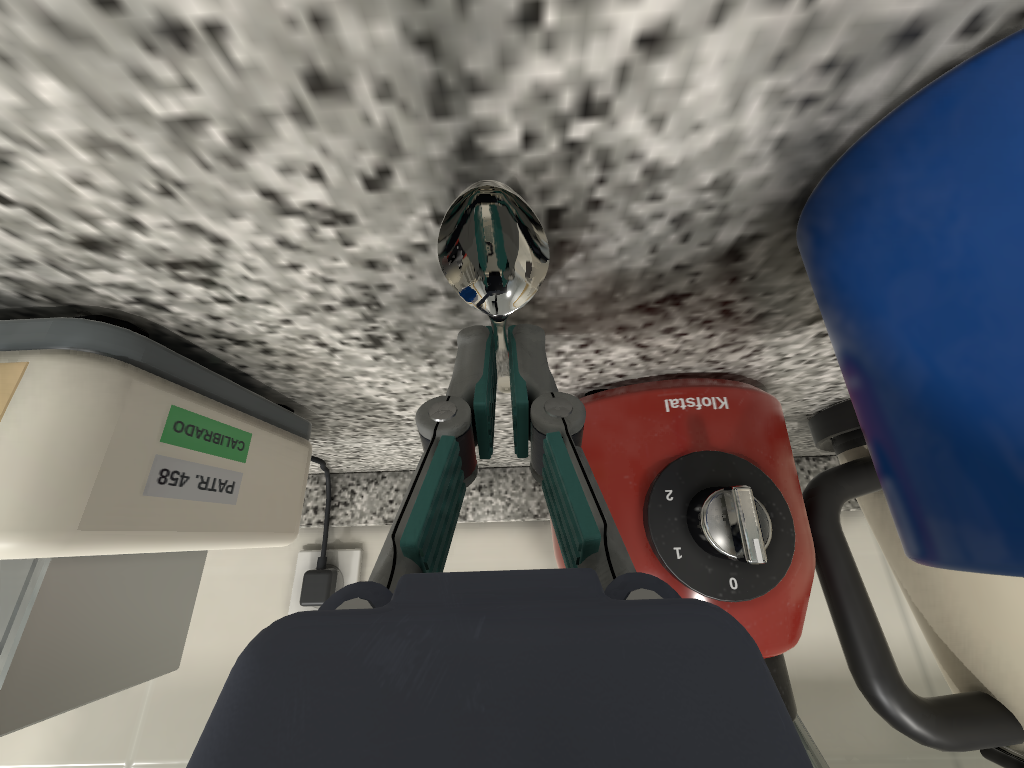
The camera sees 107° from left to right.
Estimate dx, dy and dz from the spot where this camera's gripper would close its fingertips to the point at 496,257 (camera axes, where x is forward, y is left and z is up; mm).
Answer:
(-29, 1, 32)

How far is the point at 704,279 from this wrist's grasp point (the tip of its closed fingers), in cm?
8.4

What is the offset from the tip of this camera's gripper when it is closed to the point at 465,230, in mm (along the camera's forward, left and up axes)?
(-40, 8, 35)

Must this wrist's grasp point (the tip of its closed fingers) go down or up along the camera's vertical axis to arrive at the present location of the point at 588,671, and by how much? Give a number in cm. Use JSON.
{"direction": "down", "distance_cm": 3.8}

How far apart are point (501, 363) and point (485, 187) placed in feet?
0.28

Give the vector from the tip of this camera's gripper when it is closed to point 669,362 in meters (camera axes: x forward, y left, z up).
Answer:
(0.076, -0.092, 0.008)

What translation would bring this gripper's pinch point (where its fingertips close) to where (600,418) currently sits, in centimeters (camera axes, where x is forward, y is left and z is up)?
(9.2, -5.7, -2.4)

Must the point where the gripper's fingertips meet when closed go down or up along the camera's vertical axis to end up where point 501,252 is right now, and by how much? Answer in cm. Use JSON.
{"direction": "up", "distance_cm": 3.3}

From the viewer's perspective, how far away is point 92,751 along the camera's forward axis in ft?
1.43

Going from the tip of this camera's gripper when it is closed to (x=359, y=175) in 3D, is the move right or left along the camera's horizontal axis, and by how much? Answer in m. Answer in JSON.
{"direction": "left", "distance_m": 0.036}

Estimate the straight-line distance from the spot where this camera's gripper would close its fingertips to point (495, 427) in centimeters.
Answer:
19.8

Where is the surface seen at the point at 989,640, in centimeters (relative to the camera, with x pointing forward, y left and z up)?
(22.0, -27.7, -14.9)

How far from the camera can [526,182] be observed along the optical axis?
101 mm

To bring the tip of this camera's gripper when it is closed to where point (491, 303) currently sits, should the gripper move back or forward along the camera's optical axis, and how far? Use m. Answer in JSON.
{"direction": "back", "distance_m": 0.020}

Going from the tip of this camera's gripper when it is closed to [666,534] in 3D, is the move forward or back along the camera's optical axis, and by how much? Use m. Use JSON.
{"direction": "forward", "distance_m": 0.054}

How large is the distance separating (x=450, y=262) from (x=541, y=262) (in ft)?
0.08

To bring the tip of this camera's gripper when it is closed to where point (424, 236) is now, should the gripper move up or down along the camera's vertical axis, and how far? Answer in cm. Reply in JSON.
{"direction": "up", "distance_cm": 4.3}

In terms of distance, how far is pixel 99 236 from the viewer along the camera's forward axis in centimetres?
11.5

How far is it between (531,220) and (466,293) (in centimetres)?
3.2

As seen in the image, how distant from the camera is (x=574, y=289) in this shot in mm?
147
